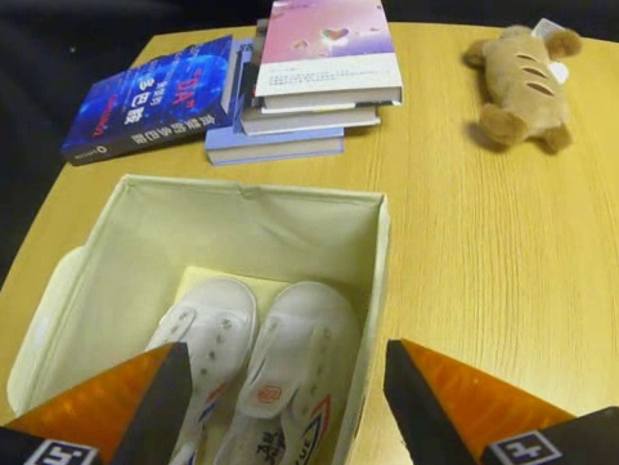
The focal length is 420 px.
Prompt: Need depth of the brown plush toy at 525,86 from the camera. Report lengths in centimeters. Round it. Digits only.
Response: 41

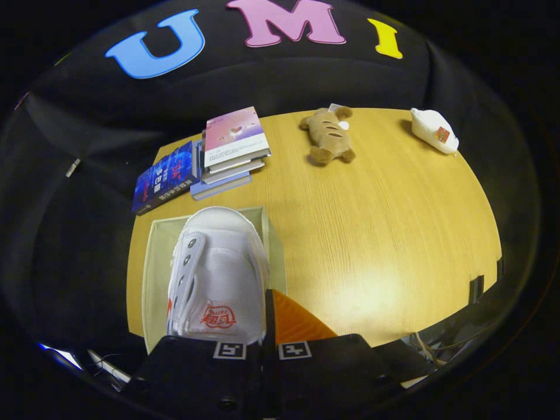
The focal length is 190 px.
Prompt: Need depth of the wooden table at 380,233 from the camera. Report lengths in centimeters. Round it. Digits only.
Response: 37

